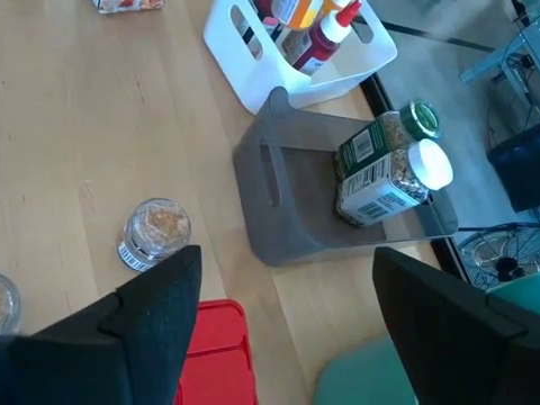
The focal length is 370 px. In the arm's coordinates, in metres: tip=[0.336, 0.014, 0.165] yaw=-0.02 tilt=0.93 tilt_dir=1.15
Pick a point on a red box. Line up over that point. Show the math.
Red box: at (212, 344)
Where the gripper would land: (151, 332)
Error right in the picture ≈ 0.015 m
Error up in the picture ≈ -0.015 m
Picture right, in the arm's axes = (cos(yaw), sin(yaw)) = (cos(-0.02), sin(-0.02)) = (1.000, -0.020)
Picture up, in the arm's axes = (-sin(yaw), cos(yaw)) = (0.020, 1.000)
Move = error right × picture right + error up × picture up = 0.015 × (1.000, -0.020) + (-0.015) × (0.020, 1.000) = (0.015, -0.015) m
Target = tip + move = (0.336, 0.014) + (0.015, -0.015) = (0.351, -0.001) m
Length of the move = √(0.015² + (-0.015)²) = 0.021 m
Already lined up (within 0.02 m)? 0.021 ≥ 0.02, so no
